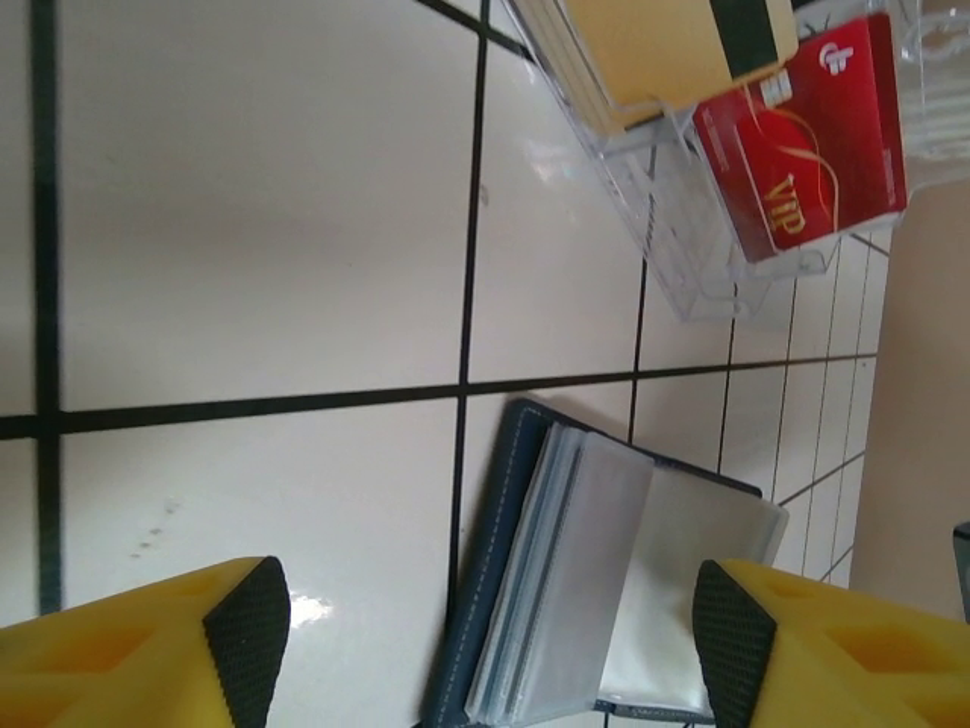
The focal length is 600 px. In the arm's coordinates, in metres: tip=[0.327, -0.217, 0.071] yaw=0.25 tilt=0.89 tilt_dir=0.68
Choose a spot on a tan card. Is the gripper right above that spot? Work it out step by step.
Tan card: pixel (667, 46)
Spot straight below the gripper: (284, 496)
Gap right in the image: about 0.102 m
Gap up in the image: about 0.114 m
Image right, in the arm's axes = (cos(yaw), sin(yaw)) = (cos(0.25), sin(0.25)) = (0.969, 0.247)
Image up, in the arm's axes = (-sin(yaw), cos(yaw)) = (-0.247, 0.969)
Move = gap right * image right + gap up * image up = 0.102 * (0.969, 0.247) + 0.114 * (-0.247, 0.969) = (0.071, 0.136) m
Target = tip + move = (0.327, -0.217) + (0.071, 0.136) = (0.398, -0.081) m
Length of the move = sqrt(0.071^2 + 0.136^2) = 0.153 m
Lined up (within 0.02 m)? 0.153 >= 0.02, so no
